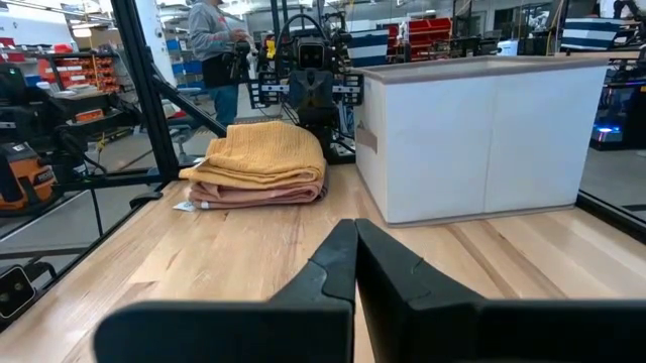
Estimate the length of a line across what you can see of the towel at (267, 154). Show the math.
Real size ~ 22.5 cm
Edge pixels: (203, 161), (321, 150)
Apparent size = sqrt((321 - 203)**2 + (161 - 150)**2) = 119 px
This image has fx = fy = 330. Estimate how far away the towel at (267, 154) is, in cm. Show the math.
Depth = focal length * real size / apparent size = 330 * 22.5 / 119 = 62.4 cm
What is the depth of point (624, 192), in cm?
240.3
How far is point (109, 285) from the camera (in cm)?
39.0
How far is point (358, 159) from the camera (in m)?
0.631
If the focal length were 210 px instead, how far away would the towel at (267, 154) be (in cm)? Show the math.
Depth = focal length * real size / apparent size = 210 * 22.5 / 119 = 39.7 cm
